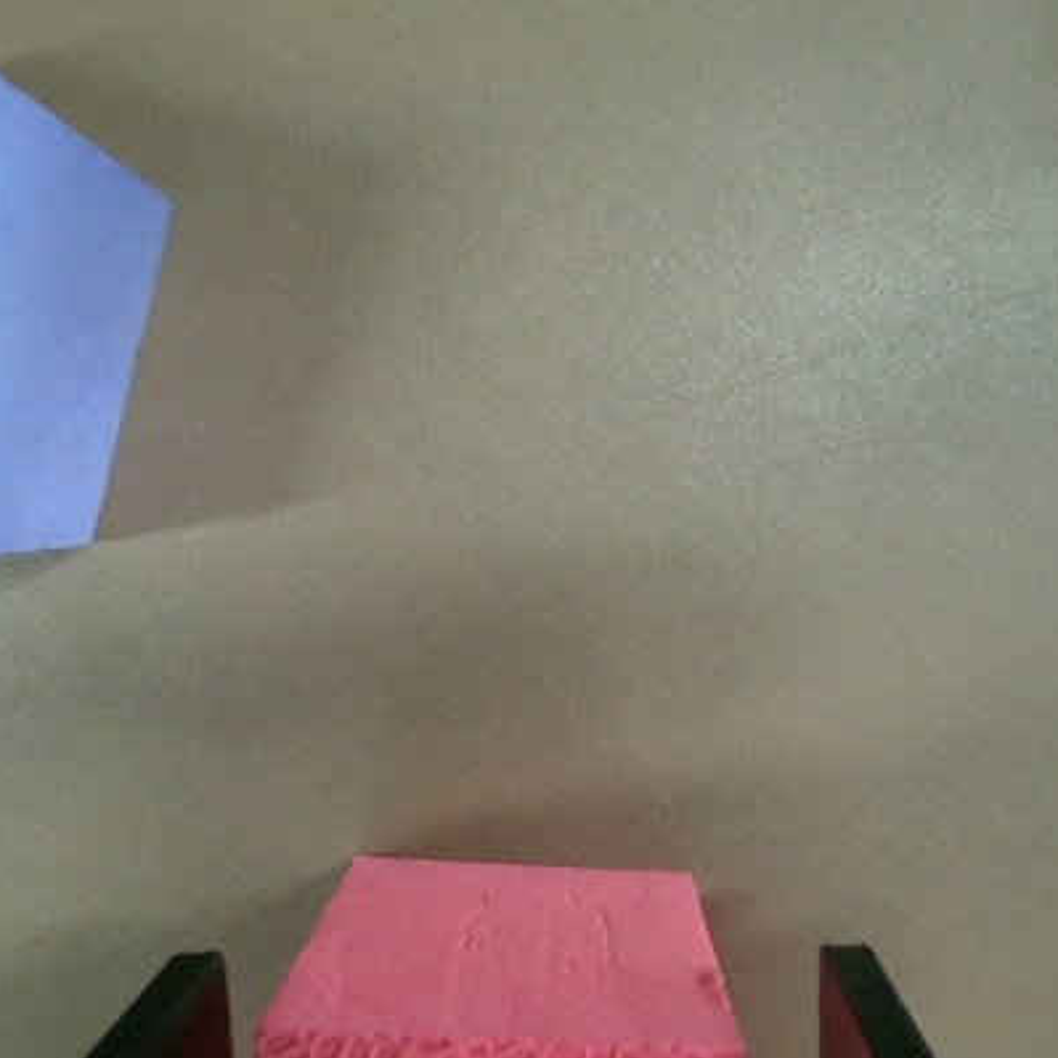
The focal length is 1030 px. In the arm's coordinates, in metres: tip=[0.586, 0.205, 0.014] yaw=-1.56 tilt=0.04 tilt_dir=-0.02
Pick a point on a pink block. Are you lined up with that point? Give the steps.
Pink block: at (499, 1043)
Spot straight below the gripper: (524, 969)
Offset right in the image ≈ 0.000 m
Offset up in the image ≈ 0.010 m, after correcting for the viewing angle (in raw pixels, the point is below the landing spot)
Image right, in the arm's axes = (cos(yaw), sin(yaw)) = (cos(-1.56), sin(-1.56)) = (0.011, -1.000)
Image up, in the arm's axes = (-sin(yaw), cos(yaw)) = (1.000, 0.011)
Move = offset right × image right + offset up × image up = 0.000 × (0.011, -1.000) + 0.010 × (1.000, 0.011) = (0.010, 0.000) m
Target = tip + move = (0.586, 0.205) + (0.010, 0.000) = (0.596, 0.205) m
Length of the move = √(0.010² + 0.000²) = 0.010 m
Lined up (within 0.02 m)? 0.010 < 0.02, so yes
